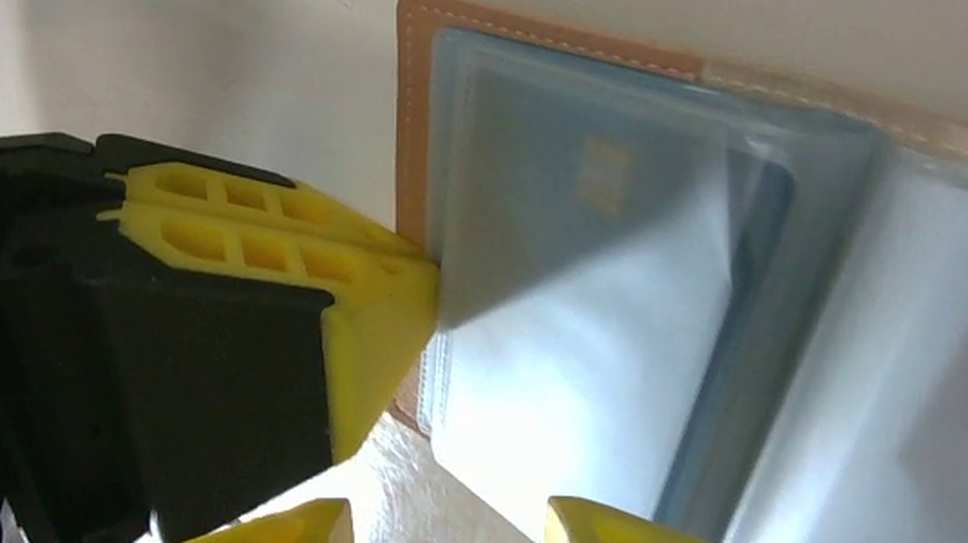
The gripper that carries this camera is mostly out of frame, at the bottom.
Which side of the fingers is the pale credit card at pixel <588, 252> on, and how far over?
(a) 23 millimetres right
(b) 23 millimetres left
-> a
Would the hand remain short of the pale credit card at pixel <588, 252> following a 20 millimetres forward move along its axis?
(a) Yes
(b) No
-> a
